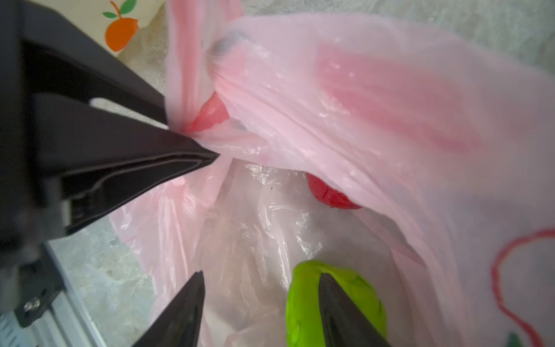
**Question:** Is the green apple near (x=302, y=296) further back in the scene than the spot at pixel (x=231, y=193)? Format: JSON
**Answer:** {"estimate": false}

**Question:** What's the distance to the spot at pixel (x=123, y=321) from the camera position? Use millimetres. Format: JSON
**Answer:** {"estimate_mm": 223}

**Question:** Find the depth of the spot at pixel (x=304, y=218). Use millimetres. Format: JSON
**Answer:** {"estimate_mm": 191}

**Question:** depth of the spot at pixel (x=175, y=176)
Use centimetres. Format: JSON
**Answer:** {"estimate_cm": 11.4}

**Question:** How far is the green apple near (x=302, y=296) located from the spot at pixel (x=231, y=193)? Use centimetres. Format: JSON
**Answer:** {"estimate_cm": 11.4}

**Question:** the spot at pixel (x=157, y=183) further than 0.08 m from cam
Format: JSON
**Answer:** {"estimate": true}

